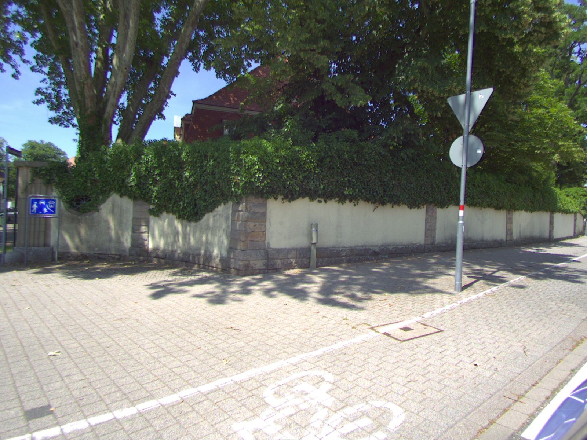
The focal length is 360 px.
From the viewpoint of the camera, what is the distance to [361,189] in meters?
9.75

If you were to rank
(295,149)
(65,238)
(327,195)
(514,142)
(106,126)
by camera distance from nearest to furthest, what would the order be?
(295,149)
(327,195)
(65,238)
(106,126)
(514,142)

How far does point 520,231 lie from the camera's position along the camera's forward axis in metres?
16.0

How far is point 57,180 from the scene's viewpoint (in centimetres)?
1063

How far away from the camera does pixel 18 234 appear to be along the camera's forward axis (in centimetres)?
1056

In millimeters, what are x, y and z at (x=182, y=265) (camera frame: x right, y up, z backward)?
(-2982, -1172, -9775)

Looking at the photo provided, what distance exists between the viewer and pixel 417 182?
35.8 ft

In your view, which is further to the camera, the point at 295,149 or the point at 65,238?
the point at 65,238

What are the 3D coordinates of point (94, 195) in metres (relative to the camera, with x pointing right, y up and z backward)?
(-5.96, 0.70, -10.76)

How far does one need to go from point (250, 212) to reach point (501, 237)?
11.6 metres

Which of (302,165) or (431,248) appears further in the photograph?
(431,248)

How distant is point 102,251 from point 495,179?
1403 cm

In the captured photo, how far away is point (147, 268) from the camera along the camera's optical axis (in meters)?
9.08

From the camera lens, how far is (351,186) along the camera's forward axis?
9436 mm

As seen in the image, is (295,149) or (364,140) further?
(364,140)

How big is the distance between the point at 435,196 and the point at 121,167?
9.54 meters

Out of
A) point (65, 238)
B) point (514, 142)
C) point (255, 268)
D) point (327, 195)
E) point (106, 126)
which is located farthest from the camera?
point (514, 142)

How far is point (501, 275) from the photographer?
8076 millimetres

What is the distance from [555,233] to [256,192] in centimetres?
1819

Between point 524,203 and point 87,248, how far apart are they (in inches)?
652

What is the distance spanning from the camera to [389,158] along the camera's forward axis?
10254 millimetres

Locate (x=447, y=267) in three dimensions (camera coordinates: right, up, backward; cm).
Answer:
(378, -112, -906)

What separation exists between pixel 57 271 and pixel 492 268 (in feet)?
34.5
